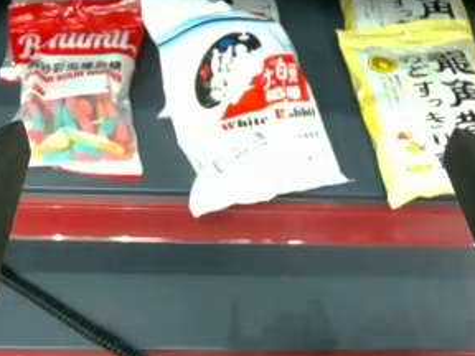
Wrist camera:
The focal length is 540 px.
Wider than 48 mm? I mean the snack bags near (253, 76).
yes
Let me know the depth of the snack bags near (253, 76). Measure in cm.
45.2 cm
